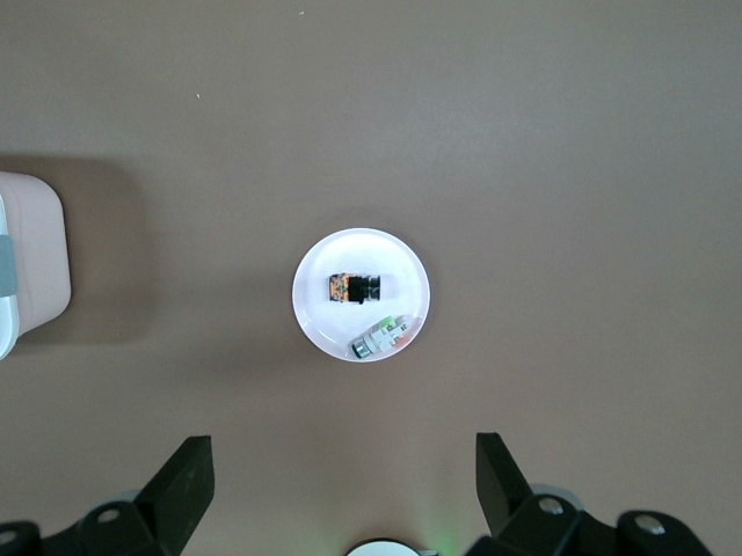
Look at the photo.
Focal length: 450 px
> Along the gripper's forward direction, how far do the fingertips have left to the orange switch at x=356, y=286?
Around 428 millimetres to go.
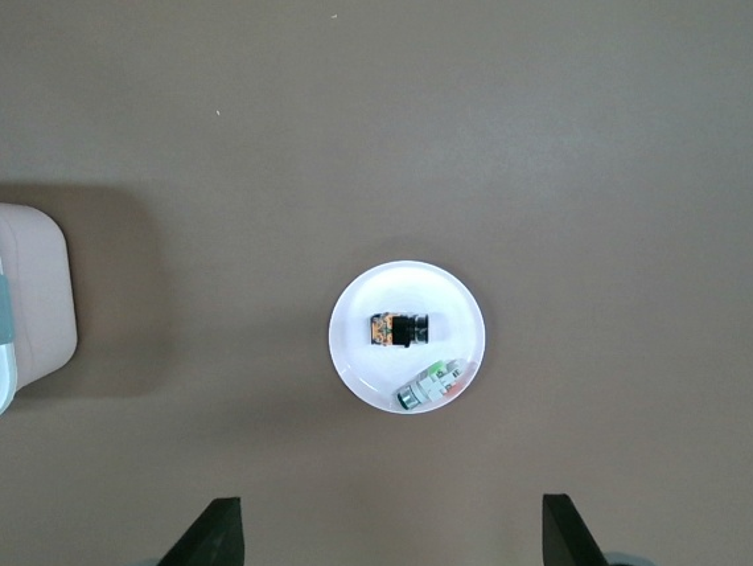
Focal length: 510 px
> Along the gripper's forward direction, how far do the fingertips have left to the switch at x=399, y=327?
Around 428 millimetres to go.
